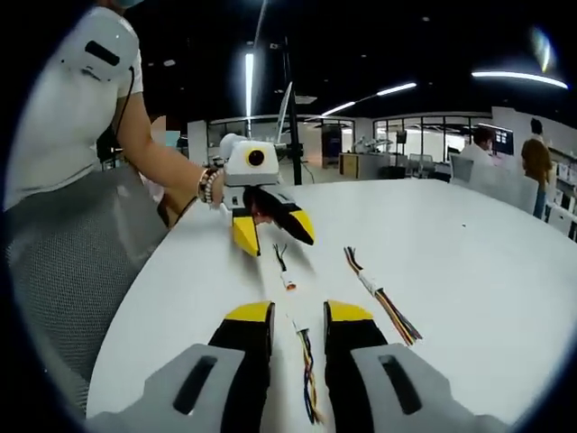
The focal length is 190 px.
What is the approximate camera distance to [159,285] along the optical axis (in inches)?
6.98

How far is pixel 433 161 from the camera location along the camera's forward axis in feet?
13.575

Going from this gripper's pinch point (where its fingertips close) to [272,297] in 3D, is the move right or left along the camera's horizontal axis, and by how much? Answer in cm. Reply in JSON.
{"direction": "left", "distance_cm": 3.3}

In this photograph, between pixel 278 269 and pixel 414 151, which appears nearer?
pixel 278 269

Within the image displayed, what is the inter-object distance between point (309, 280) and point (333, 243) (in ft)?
0.297

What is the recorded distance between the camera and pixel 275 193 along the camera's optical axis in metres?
0.255

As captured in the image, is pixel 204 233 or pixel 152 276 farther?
pixel 204 233

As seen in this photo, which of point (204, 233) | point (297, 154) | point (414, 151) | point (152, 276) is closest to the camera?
point (152, 276)

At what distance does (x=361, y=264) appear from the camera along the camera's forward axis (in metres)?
0.214

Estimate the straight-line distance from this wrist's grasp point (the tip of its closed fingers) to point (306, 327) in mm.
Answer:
34

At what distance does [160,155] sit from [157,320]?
29.9 centimetres

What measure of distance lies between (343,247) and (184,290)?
0.210 metres

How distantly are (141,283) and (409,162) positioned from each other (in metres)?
5.643

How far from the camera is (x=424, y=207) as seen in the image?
40.1 centimetres

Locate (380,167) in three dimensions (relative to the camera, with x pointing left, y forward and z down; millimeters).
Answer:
(-2310, 4656, -1402)

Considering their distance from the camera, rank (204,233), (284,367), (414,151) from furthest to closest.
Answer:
1. (414,151)
2. (204,233)
3. (284,367)

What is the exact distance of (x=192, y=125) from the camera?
16.494 feet

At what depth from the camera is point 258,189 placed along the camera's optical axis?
0.264 m

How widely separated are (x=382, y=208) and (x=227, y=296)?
368 millimetres

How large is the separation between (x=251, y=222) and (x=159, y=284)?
14.4 centimetres

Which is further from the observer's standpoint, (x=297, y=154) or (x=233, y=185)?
(x=297, y=154)

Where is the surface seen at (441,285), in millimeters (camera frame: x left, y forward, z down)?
(-161, 155, 73)

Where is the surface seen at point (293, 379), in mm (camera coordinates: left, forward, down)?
(1, 92, 105)

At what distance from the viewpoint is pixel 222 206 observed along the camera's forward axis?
0.738 ft

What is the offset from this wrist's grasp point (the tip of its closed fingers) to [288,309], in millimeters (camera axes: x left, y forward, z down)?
(17, 29, 26)

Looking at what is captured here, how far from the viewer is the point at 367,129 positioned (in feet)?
18.178

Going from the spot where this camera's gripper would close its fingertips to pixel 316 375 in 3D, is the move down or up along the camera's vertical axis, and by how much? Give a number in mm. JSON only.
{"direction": "down", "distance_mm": 48}
